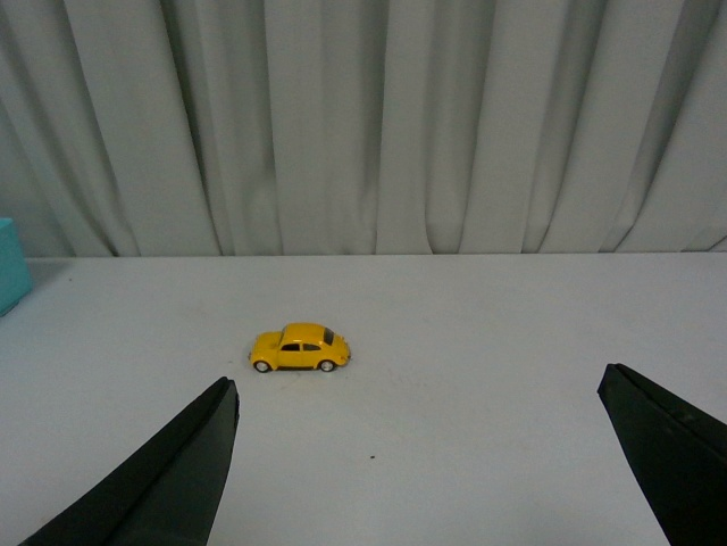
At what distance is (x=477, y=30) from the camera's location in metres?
0.512

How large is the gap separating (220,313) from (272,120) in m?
0.250

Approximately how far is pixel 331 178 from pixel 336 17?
0.185 meters

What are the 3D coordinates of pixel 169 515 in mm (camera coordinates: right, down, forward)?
(-31, 38, 73)

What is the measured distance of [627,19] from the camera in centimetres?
48.9

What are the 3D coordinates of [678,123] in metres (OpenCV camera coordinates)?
(0.388, -0.191, 0.551)

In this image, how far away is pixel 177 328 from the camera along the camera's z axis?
55.5 centimetres

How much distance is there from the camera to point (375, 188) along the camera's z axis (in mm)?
611

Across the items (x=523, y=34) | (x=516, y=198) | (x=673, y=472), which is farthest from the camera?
(x=516, y=198)

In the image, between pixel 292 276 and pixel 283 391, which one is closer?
pixel 283 391

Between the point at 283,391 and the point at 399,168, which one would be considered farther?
the point at 399,168

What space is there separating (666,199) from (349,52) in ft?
1.522

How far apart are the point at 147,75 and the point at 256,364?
1.147 ft

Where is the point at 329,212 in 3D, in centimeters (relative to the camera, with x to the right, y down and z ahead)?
(-4.7, -9.1, 62.3)

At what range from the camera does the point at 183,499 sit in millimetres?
77

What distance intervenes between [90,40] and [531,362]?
59.7cm

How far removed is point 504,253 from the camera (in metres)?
0.655

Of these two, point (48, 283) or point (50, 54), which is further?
point (48, 283)

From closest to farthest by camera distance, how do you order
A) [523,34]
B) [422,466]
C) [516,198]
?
[422,466], [523,34], [516,198]

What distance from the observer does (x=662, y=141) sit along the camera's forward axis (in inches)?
22.93

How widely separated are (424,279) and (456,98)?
246 millimetres

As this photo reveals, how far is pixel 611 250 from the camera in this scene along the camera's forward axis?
662 mm

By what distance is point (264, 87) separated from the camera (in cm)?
54.5
